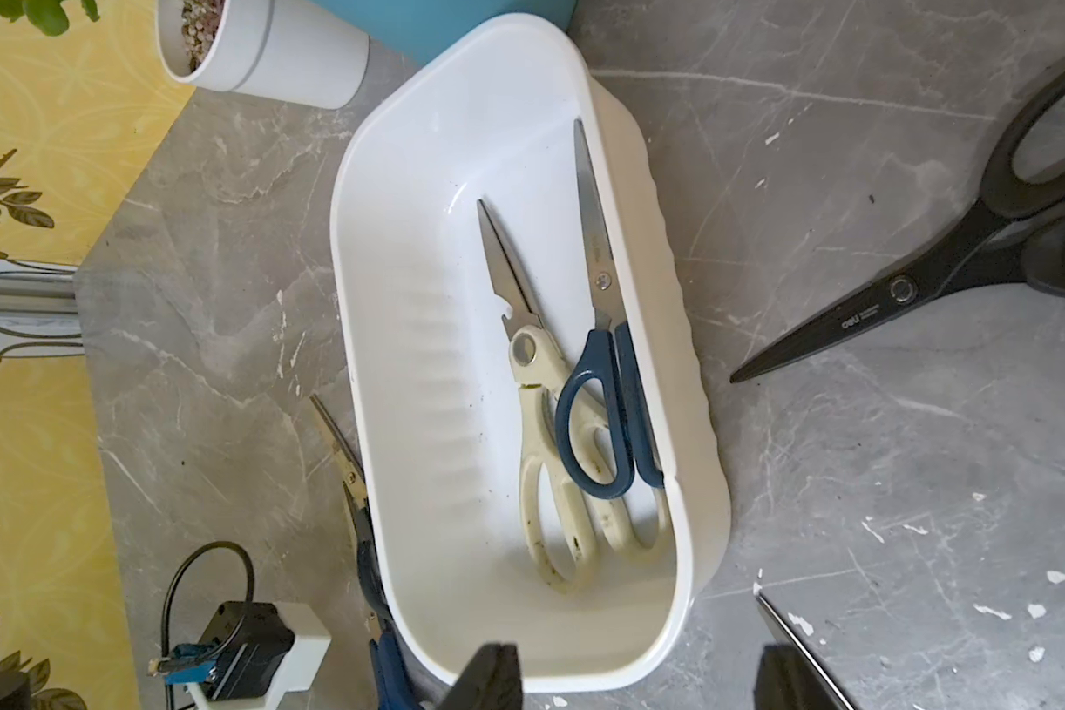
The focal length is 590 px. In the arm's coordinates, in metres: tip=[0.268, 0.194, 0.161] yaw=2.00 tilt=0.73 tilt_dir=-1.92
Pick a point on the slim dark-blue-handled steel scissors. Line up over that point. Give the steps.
Slim dark-blue-handled steel scissors: at (611, 358)
Going straight down, the gripper lands at: (843, 490)
Offset right in the image ≈ -0.092 m
Offset up in the image ≈ 0.047 m
Image right, in the arm's axes = (cos(yaw), sin(yaw)) = (cos(2.00), sin(2.00)) = (-0.416, 0.909)
Image up, in the arm's axes = (-sin(yaw), cos(yaw)) = (-0.909, -0.416)
Move = offset right · image right + offset up · image up = -0.092 · (-0.416, 0.909) + 0.047 · (-0.909, -0.416) = (-0.004, -0.103) m
Goal = tip + move = (0.268, 0.194) + (-0.004, -0.103) = (0.264, 0.091) m
Distance to move = √((-0.004)² + (-0.103)²) = 0.103 m
Lined up to begin with (within 0.02 m)? 0.103 ≥ 0.02, so no
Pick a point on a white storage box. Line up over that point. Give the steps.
White storage box: at (471, 133)
Going straight down, the gripper lands at: (843, 490)
Offset right in the image ≈ -0.171 m
Offset up in the image ≈ 0.151 m
Image right, in the arm's axes = (cos(yaw), sin(yaw)) = (cos(2.00), sin(2.00)) = (-0.416, 0.909)
Image up, in the arm's axes = (-sin(yaw), cos(yaw)) = (-0.909, -0.416)
Move = offset right · image right + offset up · image up = -0.171 · (-0.416, 0.909) + 0.151 · (-0.909, -0.416) = (-0.066, -0.218) m
Goal = tip + move = (0.268, 0.194) + (-0.066, -0.218) = (0.202, -0.024) m
Distance to move = √((-0.066)² + (-0.218)²) = 0.228 m
Lined up to begin with (within 0.02 m)? 0.228 ≥ 0.02, so no
